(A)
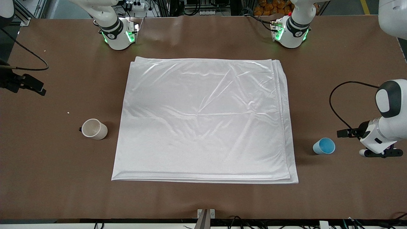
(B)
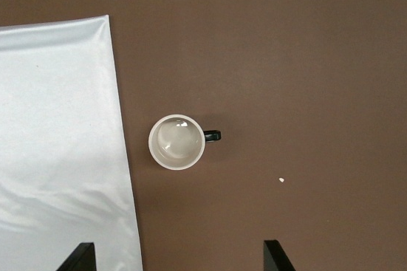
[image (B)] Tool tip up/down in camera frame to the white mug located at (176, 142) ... up
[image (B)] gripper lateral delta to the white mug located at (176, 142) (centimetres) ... left by 3
